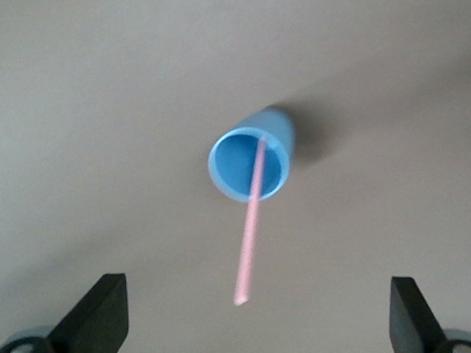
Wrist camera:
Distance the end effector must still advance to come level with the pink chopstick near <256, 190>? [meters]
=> roughly 0.289 m
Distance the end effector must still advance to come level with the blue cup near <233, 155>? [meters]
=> roughly 0.338 m
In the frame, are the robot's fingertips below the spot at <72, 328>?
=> no
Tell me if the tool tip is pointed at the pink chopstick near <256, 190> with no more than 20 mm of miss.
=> no
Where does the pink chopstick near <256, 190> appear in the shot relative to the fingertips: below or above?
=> above
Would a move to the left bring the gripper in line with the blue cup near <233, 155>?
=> yes
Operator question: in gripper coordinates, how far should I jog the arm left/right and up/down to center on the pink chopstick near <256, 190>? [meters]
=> 0.024 m to the left; 0.042 m down
